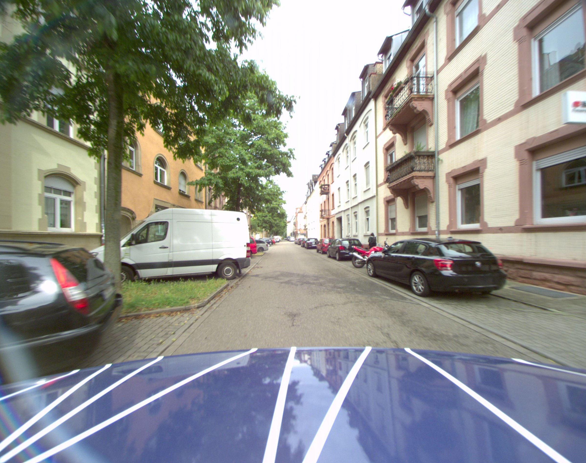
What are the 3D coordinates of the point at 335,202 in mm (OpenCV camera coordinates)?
(5335, -3662, 28267)

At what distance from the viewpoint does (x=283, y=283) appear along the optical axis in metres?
8.08

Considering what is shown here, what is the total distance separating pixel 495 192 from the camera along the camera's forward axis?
22.4 feet

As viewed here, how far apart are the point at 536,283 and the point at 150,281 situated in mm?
10910

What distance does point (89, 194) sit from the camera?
9640 millimetres

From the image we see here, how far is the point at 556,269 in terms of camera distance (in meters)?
5.16

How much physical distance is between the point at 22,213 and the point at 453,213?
14.9 metres

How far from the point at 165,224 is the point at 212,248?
5.85ft

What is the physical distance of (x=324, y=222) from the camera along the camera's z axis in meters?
35.0

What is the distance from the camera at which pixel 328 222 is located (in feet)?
105

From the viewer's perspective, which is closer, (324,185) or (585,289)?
(585,289)

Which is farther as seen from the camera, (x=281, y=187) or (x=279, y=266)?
(x=281, y=187)

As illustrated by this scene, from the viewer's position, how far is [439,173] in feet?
30.3

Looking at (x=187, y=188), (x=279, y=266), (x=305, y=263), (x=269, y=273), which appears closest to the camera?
(x=269, y=273)

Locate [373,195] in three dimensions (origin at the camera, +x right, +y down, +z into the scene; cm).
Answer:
(563, -249, 1565)

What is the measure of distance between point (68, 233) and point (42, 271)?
9.24 m

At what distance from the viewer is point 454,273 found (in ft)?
15.1

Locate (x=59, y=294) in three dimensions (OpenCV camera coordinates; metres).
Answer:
(-2.26, 0.61, 2.15)

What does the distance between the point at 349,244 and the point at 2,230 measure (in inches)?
578

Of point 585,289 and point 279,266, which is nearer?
point 585,289

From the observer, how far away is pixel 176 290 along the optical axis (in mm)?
6528

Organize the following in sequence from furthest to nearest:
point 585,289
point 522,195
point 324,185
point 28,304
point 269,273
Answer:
point 324,185, point 269,273, point 522,195, point 585,289, point 28,304

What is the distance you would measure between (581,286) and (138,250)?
11.3 metres
